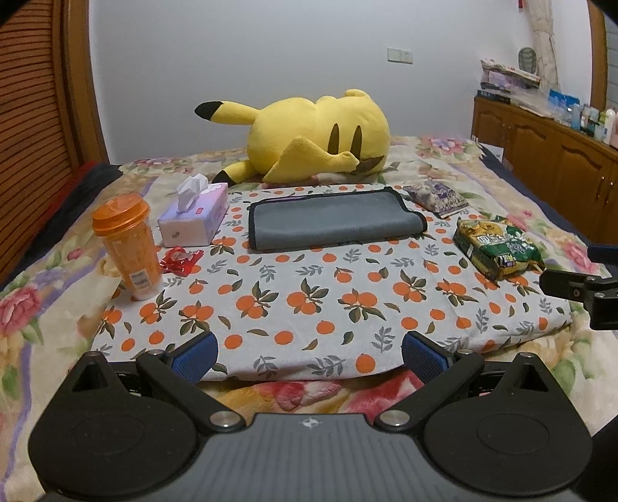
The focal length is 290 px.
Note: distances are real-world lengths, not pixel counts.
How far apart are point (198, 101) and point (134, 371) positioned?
1.843 meters

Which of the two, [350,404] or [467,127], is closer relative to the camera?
[350,404]

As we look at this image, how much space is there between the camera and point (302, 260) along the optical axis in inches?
16.84

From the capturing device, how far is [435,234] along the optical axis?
1.597ft

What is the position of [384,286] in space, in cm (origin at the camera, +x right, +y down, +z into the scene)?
(9.8, 2.6, 37.9)

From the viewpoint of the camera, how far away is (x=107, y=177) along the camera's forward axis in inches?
28.27

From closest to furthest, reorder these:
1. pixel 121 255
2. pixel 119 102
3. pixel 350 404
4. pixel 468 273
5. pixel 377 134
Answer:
pixel 350 404
pixel 121 255
pixel 468 273
pixel 377 134
pixel 119 102

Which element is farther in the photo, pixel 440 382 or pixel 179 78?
pixel 179 78

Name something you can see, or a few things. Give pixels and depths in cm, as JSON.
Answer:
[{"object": "tissue box", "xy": [193, 221], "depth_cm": 43.9}, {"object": "green snack bag", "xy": [498, 247], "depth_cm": 38.4}, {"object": "orange bottle", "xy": [128, 247], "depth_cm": 30.6}, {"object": "red wrapper", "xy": [179, 258], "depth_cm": 41.5}, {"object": "orange-print cloth", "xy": [309, 297], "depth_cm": 36.5}, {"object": "grey towel", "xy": [332, 221], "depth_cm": 48.8}]

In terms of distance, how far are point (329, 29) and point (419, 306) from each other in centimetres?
171.9

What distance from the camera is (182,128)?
1.539m

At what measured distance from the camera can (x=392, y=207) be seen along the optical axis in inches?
21.32

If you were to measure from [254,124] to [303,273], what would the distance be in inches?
18.88

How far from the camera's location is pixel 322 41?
131.1 cm

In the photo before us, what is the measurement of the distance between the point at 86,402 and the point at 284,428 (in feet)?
0.176

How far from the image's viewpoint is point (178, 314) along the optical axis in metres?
0.340

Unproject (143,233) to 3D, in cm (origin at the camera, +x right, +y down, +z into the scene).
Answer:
(-21.4, -4.3, 31.9)

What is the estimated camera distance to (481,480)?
0.035 meters
